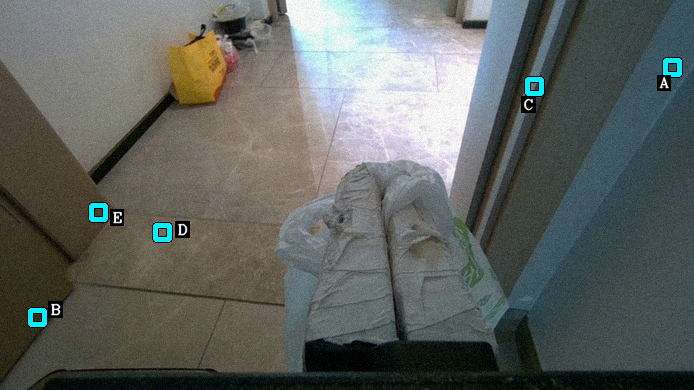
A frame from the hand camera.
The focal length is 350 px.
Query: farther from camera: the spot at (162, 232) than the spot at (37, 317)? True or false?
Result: True.
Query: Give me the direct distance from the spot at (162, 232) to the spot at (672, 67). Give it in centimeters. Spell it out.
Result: One hundred fifteen centimetres.
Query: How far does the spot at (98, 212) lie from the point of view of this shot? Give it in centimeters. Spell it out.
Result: One hundred three centimetres.
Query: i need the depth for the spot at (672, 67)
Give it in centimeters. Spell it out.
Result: Forty centimetres.
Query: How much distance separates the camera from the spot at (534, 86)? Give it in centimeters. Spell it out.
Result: Forty-three centimetres.
